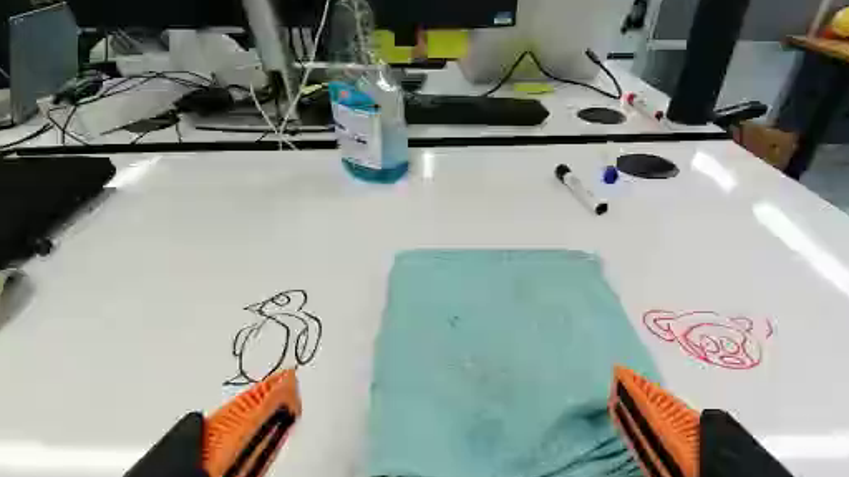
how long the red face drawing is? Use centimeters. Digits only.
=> 8.8
